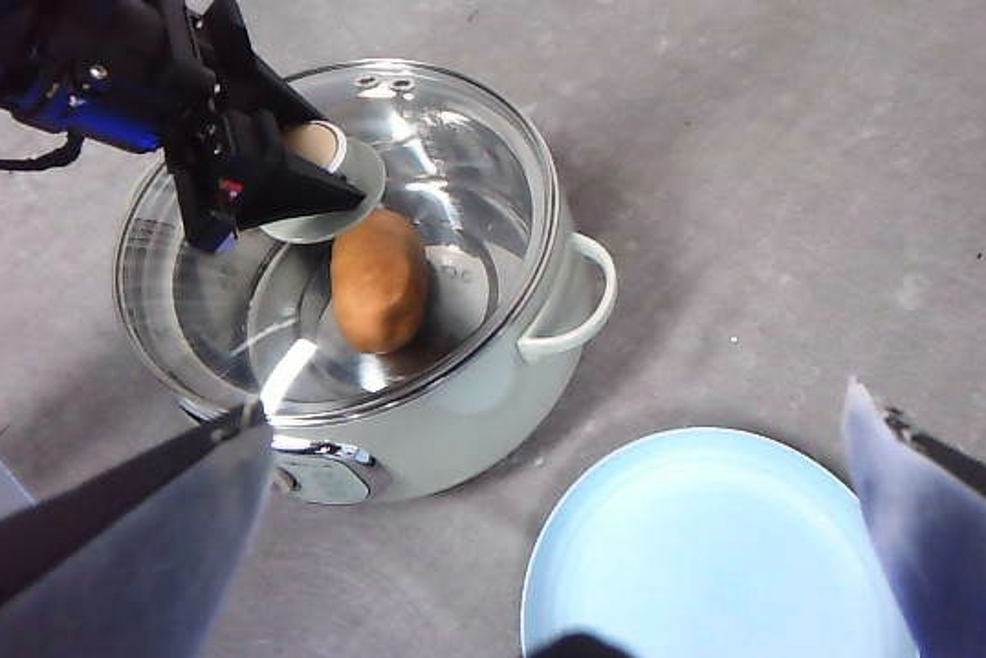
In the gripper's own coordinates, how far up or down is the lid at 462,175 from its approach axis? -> Down: 0.068 meters
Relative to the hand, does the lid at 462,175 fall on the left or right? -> Left
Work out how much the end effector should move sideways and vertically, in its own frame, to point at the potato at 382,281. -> Left: 0.104 meters and down: 0.107 meters
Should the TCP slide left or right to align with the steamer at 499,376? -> Left
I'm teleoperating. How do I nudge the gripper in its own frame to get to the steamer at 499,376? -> Left: 0.035 meters, down: 0.135 meters and forward: 0.267 meters
